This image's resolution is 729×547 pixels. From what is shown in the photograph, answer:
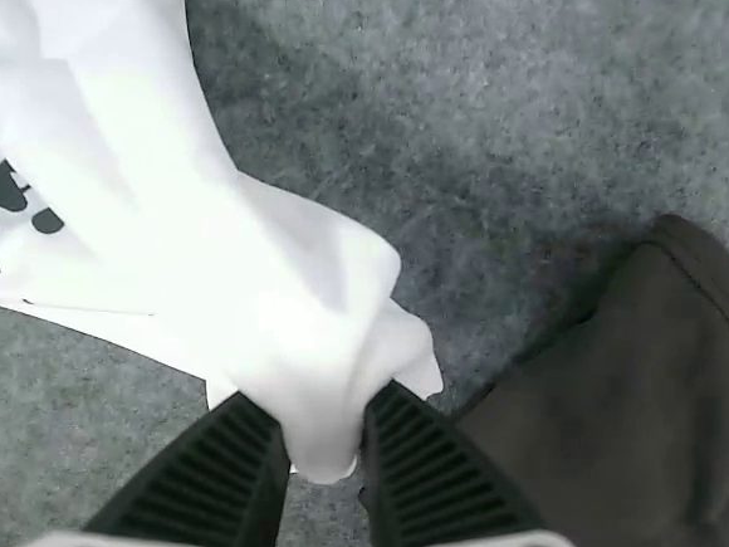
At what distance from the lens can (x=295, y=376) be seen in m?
0.116

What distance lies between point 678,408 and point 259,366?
17.5cm

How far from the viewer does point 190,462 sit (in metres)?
0.093

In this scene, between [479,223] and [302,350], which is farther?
[479,223]

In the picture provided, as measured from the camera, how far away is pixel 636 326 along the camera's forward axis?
8.27 inches

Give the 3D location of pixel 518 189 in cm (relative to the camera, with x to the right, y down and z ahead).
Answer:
(6.2, -3.4, 22.9)

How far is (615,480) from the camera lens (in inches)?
8.67

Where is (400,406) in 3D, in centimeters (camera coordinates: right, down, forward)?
(0.7, 2.6, 11.2)

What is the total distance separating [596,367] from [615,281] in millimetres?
33

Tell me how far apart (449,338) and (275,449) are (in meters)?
0.140

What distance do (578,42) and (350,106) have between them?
0.094m

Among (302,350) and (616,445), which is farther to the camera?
(616,445)

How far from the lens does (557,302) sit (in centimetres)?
24.0

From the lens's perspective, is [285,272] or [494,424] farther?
[494,424]

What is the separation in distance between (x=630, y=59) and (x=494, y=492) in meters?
0.202

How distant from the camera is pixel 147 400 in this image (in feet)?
0.733

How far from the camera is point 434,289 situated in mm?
231

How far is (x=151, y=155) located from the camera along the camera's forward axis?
0.417 ft

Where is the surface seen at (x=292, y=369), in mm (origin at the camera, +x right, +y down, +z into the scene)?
(-15, 20, 116)

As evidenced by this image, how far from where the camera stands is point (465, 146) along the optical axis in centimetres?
22.3

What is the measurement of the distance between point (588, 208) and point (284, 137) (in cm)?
12.7
